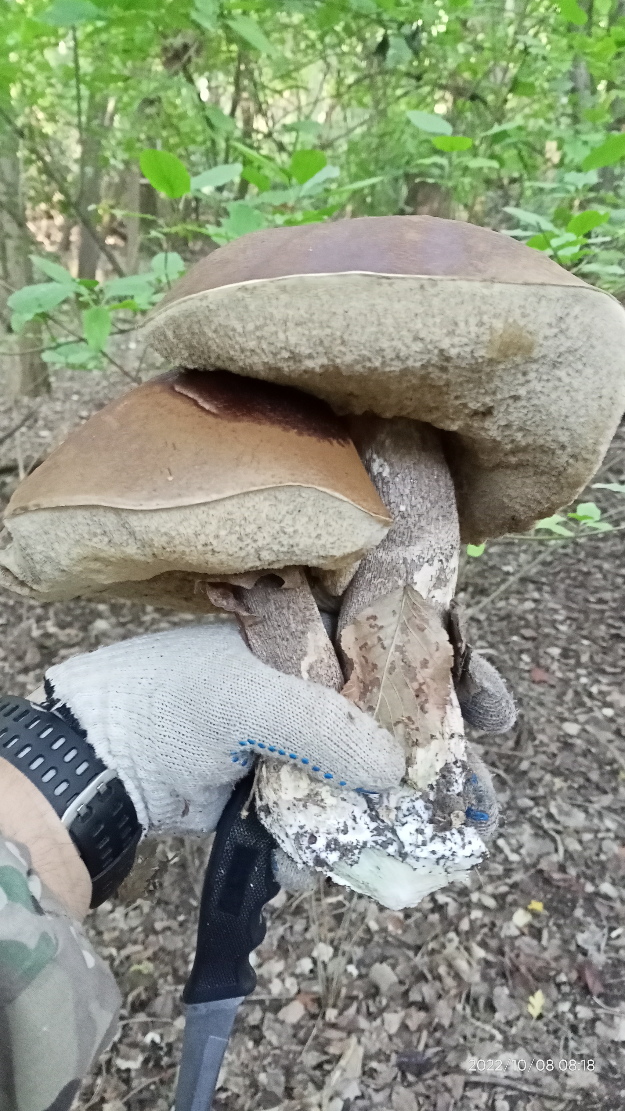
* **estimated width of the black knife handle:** 0.026 metres
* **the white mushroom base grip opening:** 0.090 metres
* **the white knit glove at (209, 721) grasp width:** 0.089 metres
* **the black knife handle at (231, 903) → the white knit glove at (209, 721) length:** 0.091 metres
